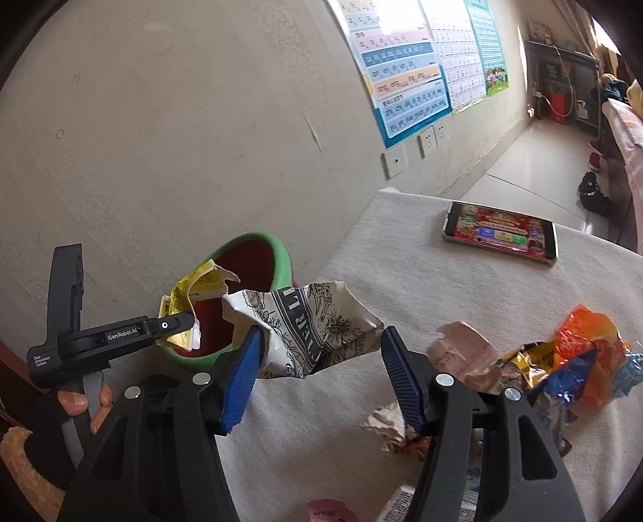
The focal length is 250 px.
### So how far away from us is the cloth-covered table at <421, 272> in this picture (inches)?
About 10.6 inches.

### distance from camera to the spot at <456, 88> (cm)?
About 64.0 centimetres.

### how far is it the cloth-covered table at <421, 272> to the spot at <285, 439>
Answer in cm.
About 23.4 centimetres.

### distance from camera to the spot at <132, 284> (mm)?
About 430 millimetres.

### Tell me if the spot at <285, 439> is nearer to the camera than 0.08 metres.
No.

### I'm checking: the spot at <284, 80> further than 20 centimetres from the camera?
Yes.

